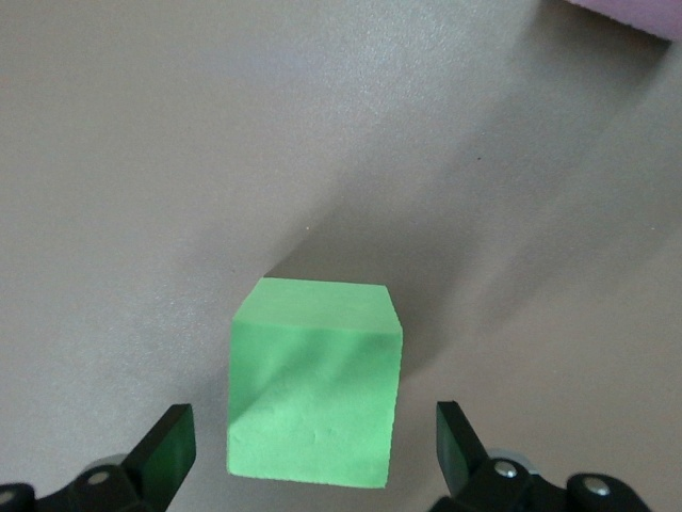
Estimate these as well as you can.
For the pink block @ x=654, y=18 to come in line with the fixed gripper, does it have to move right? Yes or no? No.
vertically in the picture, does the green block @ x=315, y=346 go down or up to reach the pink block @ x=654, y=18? Up.
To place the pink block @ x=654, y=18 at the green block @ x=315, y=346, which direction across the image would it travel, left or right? Left.
